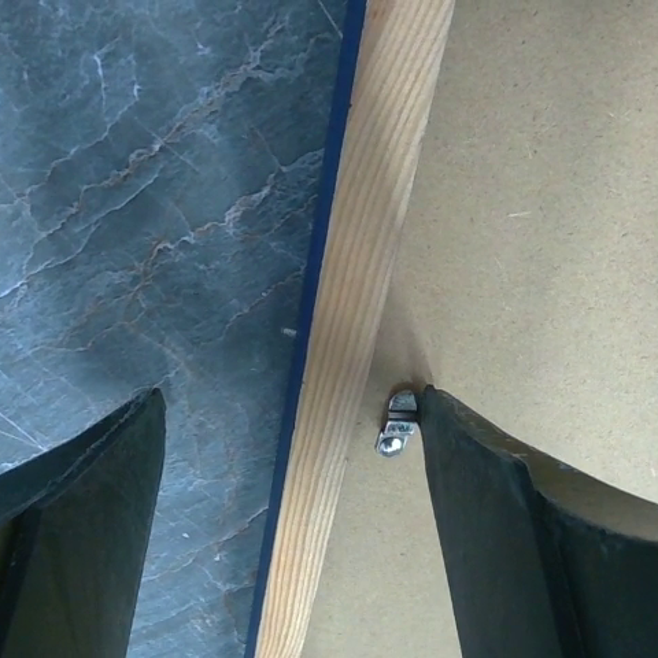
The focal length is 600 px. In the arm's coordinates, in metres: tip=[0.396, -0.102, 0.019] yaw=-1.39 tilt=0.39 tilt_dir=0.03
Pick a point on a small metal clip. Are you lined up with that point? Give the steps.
Small metal clip: pixel (399, 428)
Where the gripper would land: (292, 395)
Offset right in the picture ≈ 0.029 m
Offset up in the picture ≈ -0.013 m
Picture right, in the arm's axes = (cos(yaw), sin(yaw)) = (cos(-1.39), sin(-1.39)) = (0.180, -0.984)
Picture up, in the arm's axes = (-sin(yaw), cos(yaw)) = (0.984, 0.180)
Move = offset right × picture right + offset up × picture up = 0.029 × (0.180, -0.984) + (-0.013) × (0.984, 0.180) = (-0.008, -0.031) m
New position = tip + move = (0.396, -0.102) + (-0.008, -0.031) = (0.388, -0.133) m
Distance to move = √((-0.008)² + (-0.031)²) = 0.032 m
Lined up (within 0.02 m)? 0.032 ≥ 0.02, so no
